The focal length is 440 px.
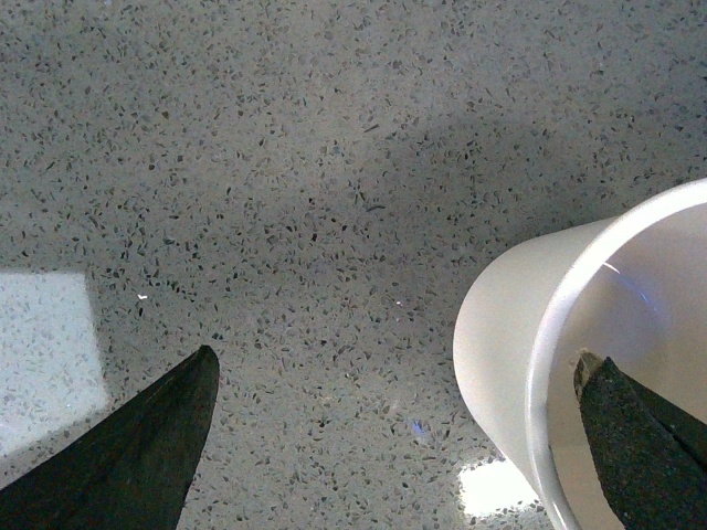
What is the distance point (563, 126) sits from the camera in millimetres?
169

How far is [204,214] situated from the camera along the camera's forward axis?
0.542 feet

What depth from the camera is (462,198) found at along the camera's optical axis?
167 millimetres

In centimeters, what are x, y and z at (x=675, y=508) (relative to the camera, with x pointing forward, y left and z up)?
(7.3, -5.4, -4.0)

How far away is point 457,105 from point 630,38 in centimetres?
7.5

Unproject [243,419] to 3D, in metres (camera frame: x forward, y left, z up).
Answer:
(0.163, 0.040, -0.055)

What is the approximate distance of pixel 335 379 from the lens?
0.163m

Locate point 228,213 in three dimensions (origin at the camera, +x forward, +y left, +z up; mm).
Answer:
(165, 47, 22)

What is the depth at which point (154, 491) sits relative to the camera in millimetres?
76

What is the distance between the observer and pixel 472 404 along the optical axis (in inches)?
5.44

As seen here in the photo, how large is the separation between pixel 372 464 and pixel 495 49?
0.166m

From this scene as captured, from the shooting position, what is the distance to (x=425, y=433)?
0.164 meters

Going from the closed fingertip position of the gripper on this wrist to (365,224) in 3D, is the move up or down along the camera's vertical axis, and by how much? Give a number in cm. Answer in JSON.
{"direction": "up", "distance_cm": 3.9}

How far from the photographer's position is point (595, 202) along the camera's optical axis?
0.556 feet

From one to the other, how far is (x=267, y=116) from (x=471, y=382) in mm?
120

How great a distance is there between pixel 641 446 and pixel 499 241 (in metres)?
0.097

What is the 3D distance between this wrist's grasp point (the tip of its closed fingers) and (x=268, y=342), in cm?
7.4

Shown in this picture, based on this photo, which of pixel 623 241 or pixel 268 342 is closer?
pixel 623 241

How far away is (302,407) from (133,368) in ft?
0.212

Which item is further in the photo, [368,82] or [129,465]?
[368,82]

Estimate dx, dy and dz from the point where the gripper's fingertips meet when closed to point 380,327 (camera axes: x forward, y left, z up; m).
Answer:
(0.063, -0.001, 0.001)

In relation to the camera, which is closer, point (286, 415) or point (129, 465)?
point (129, 465)

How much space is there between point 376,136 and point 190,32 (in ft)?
0.276

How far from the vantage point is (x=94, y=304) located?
164 millimetres

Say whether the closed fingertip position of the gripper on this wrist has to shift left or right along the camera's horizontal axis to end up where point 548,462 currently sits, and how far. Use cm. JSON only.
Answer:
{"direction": "right", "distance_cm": 2.7}
